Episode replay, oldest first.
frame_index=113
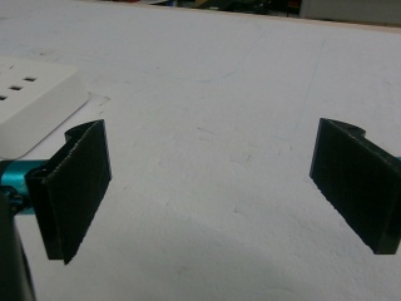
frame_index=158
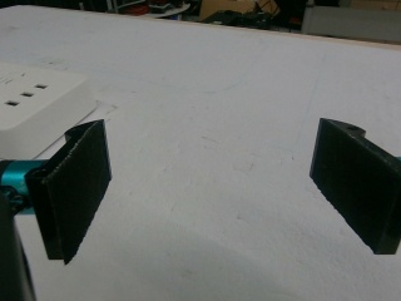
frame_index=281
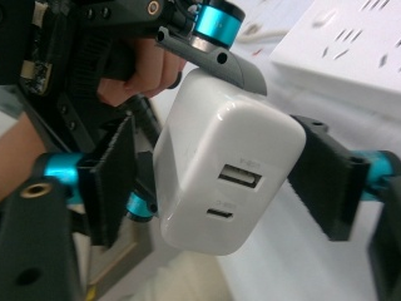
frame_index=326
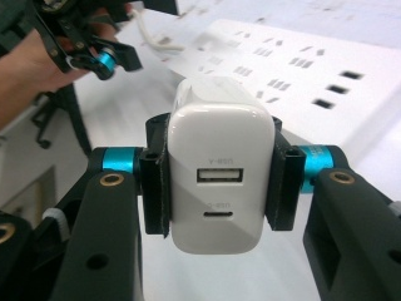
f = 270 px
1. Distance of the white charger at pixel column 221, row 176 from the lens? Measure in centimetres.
9.0 centimetres
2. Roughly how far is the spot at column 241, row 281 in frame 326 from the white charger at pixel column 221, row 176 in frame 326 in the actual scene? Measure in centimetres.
11.0 centimetres
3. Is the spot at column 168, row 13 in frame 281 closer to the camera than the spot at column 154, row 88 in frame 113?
yes
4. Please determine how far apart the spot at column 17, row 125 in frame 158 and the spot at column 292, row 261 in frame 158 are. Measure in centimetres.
18.2 centimetres
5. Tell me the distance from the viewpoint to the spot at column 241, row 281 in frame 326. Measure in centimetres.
17.0 centimetres
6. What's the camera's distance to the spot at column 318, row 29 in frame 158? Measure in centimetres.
160.6 centimetres
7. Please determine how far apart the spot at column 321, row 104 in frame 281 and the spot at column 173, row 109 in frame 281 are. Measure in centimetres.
14.2 centimetres
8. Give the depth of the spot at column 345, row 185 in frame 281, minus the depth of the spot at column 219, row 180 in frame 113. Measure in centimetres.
-9.3 centimetres
